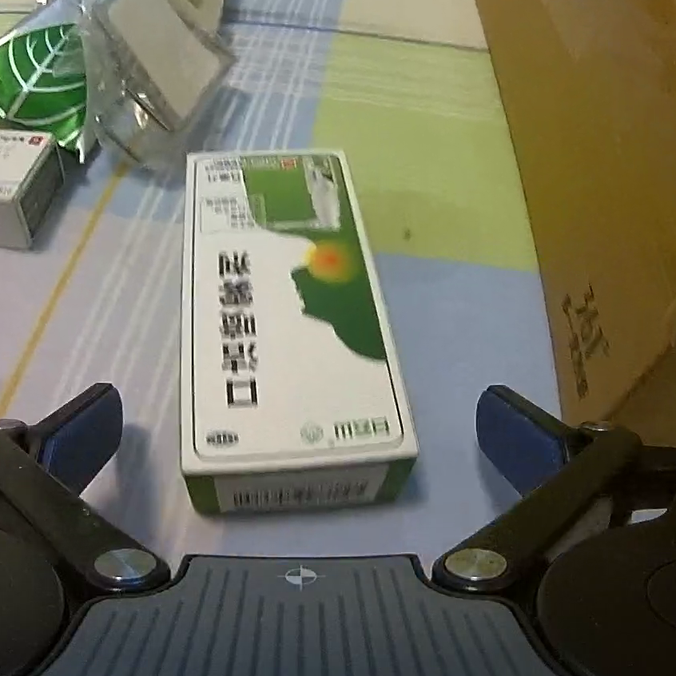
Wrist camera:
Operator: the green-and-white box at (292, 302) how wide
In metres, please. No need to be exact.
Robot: About 0.05 m.
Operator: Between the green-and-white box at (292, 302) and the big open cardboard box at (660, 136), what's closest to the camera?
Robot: The big open cardboard box is closer.
